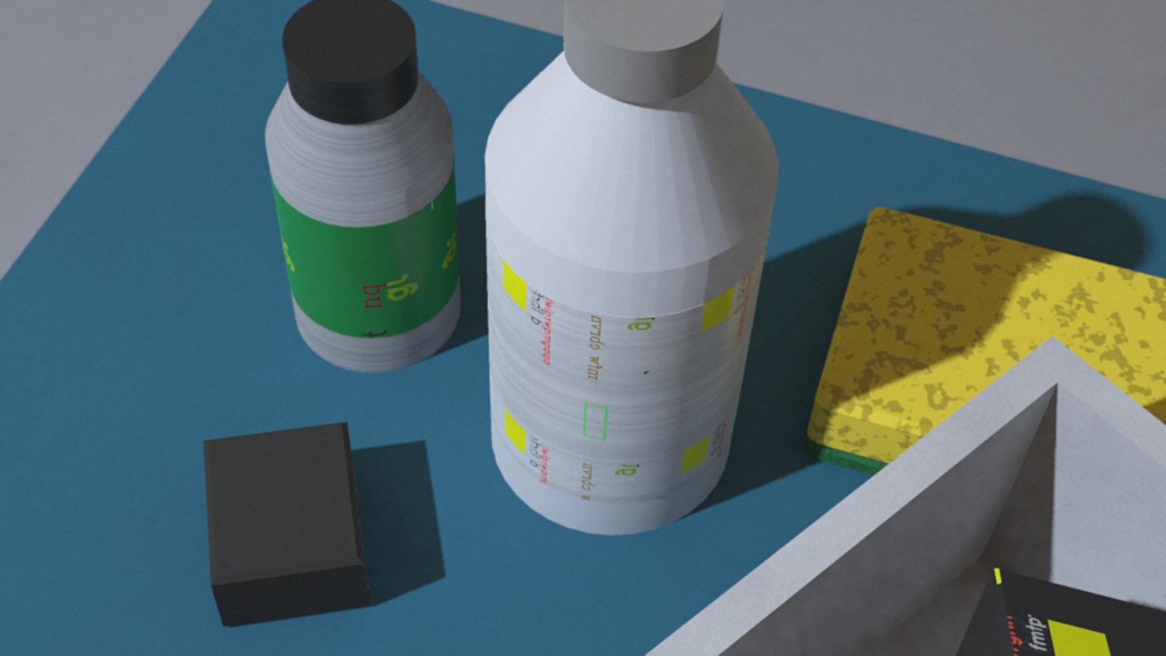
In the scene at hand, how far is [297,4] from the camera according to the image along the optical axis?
52.4 centimetres

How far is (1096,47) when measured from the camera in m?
1.853

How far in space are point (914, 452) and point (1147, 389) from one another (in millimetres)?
104

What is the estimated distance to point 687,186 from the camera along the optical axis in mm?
325

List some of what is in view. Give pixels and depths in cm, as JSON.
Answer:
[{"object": "block", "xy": [284, 524], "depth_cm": 38.2}]

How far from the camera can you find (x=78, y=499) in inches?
16.17

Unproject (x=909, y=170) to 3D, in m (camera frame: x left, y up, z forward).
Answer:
(-0.096, 0.046, 0.488)

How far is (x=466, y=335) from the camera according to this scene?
0.446 m

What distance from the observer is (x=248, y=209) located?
47.1 centimetres

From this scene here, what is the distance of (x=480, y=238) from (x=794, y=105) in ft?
0.355

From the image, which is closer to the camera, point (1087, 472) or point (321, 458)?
point (1087, 472)

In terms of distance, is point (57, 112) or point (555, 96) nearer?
point (555, 96)

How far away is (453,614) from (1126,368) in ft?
0.582

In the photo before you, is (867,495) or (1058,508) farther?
(1058,508)

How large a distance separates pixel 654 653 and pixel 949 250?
0.173 meters

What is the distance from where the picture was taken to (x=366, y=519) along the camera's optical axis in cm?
41.0

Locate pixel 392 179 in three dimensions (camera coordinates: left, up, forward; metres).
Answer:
(0.044, 0.034, 0.384)

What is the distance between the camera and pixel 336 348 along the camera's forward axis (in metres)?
0.432
